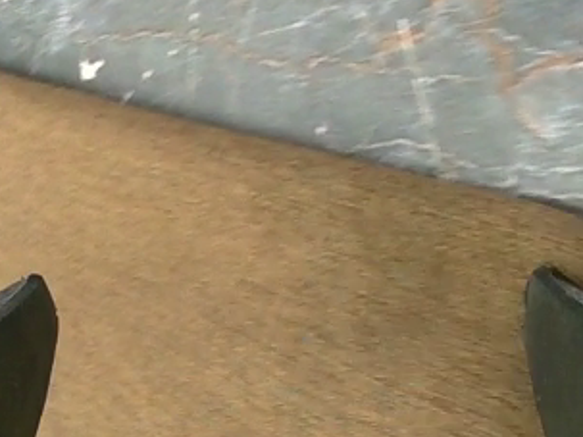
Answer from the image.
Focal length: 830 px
Less than 0.1 m between the lens and the spot at pixel (258, 291)? (yes/no)
Answer:
No.
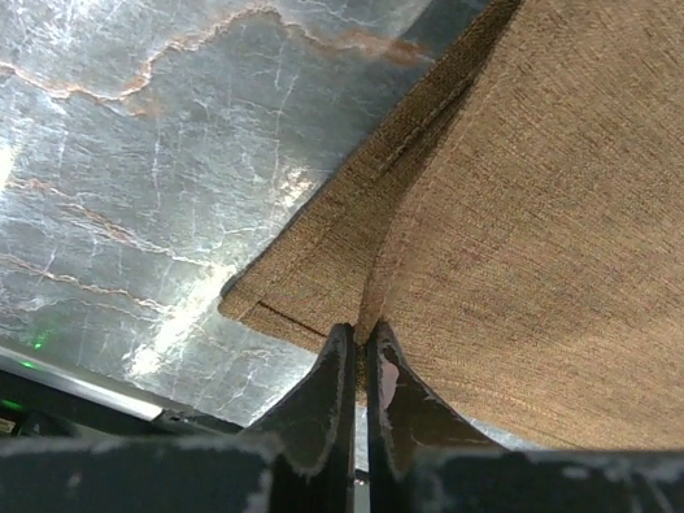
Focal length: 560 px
Less than 0.07 m between the lens and the spot at pixel (239, 92)? (yes/no)
Answer:
No.
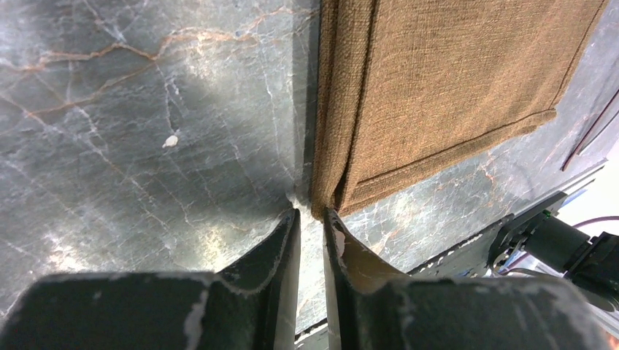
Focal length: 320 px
Less than 0.14 m between the lens and the spot at pixel (101, 176)? (yes/no)
Answer:
Yes.
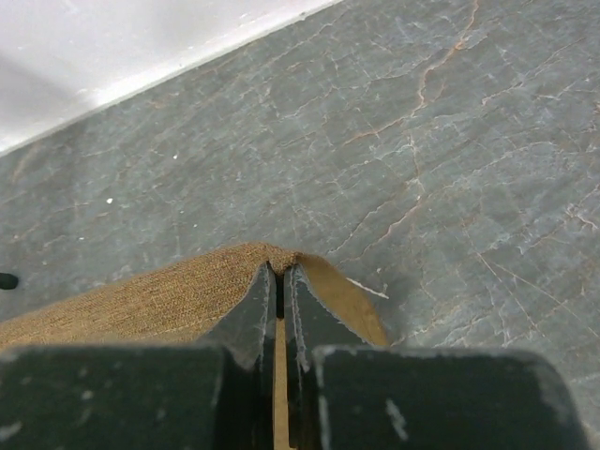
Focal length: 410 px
Less than 0.92 m between the lens and the spot at pixel (86, 43)? (yes/no)
Answer:
Yes.
